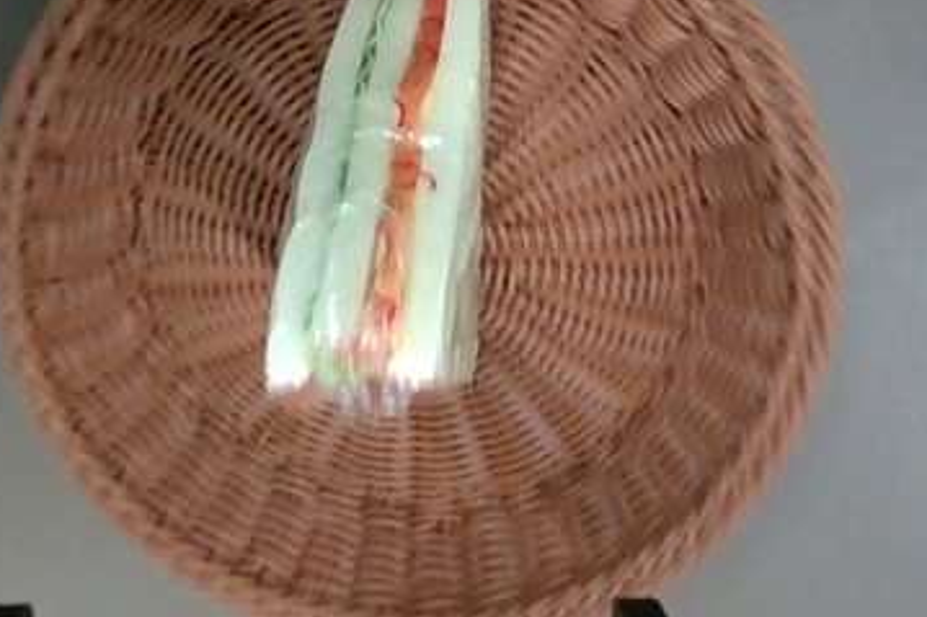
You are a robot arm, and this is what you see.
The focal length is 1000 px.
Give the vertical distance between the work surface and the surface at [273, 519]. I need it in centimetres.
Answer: about 2.9 cm
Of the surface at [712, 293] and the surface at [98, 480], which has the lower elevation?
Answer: the surface at [712, 293]
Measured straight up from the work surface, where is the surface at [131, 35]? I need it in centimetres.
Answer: about 3.7 cm
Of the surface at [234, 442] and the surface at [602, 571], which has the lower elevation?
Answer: the surface at [234, 442]
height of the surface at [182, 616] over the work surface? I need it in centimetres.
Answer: about 0.0 cm
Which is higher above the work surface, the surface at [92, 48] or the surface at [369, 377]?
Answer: the surface at [369, 377]
